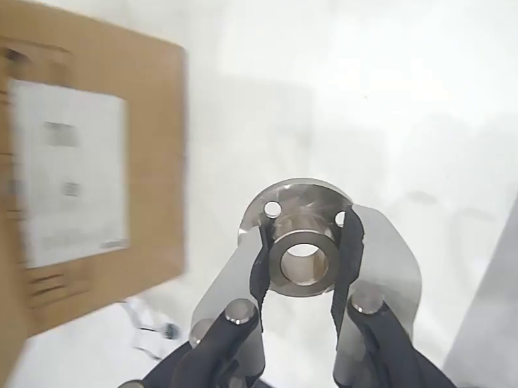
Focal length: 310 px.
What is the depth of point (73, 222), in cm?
23.9
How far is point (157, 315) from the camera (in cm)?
42.6
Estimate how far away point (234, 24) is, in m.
0.252
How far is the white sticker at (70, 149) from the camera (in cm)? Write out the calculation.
Actual size ≈ 12.8 cm
Edge pixels: (67, 88), (76, 258)
Apparent size = √((76 - 67)² + (258 - 88)²) = 170 px
Depth = focal length × actual size / apparent size = 310 × 12.8 / 170 = 23.3 cm
